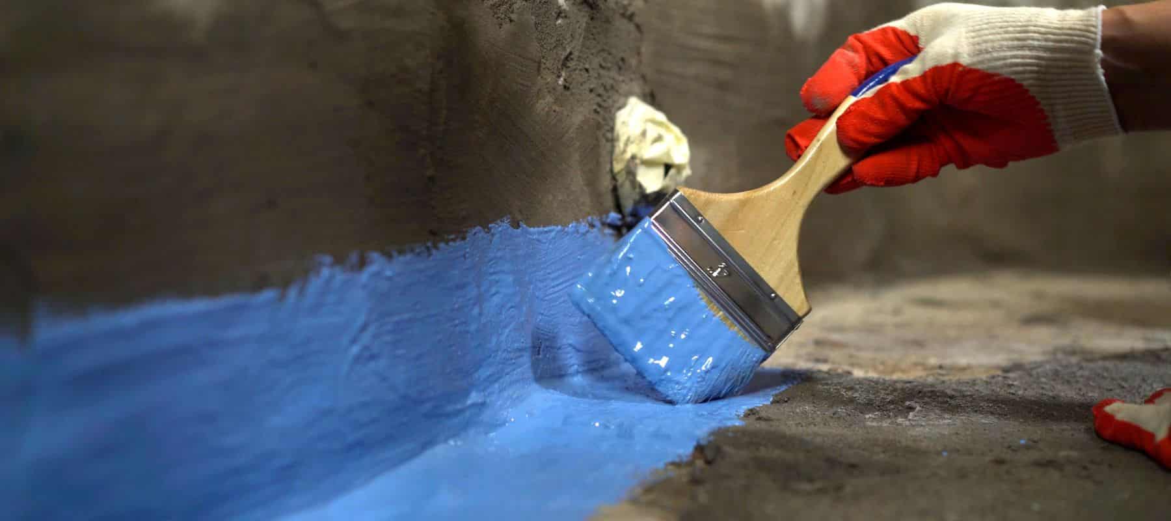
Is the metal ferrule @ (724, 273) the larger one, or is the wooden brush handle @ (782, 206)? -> wooden brush handle
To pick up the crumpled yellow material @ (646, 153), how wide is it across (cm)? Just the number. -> 4.8
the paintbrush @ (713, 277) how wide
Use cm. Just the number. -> 9.4
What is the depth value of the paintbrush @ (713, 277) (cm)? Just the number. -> 51.2
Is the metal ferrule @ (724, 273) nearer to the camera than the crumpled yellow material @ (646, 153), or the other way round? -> metal ferrule
